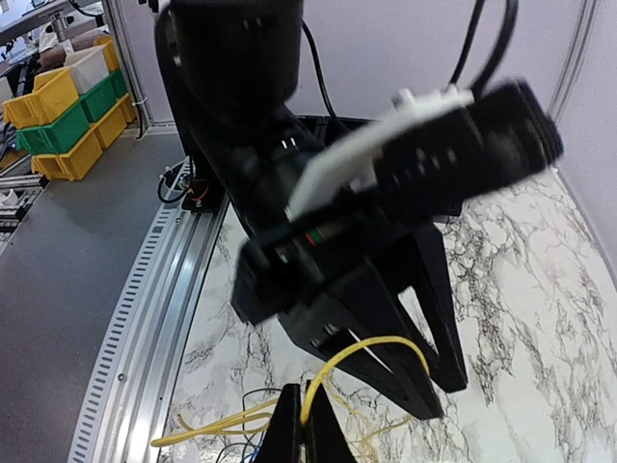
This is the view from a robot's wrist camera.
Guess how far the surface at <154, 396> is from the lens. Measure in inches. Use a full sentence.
The camera is separated from the surface at <154, 396> by 13.6 inches.
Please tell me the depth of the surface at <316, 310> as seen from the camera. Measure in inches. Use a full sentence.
The surface at <316, 310> is at a depth of 5.0 inches.
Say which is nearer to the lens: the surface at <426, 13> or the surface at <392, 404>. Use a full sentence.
Out of the surface at <426, 13> and the surface at <392, 404>, closest to the camera is the surface at <392, 404>.
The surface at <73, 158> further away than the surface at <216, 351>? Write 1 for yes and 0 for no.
1
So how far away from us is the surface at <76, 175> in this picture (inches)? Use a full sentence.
The estimated depth of the surface at <76, 175> from the camera is 24.7 inches.
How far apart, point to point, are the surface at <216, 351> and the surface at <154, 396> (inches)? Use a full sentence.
The distance separating the surface at <216, 351> and the surface at <154, 396> is roughly 3.9 inches.
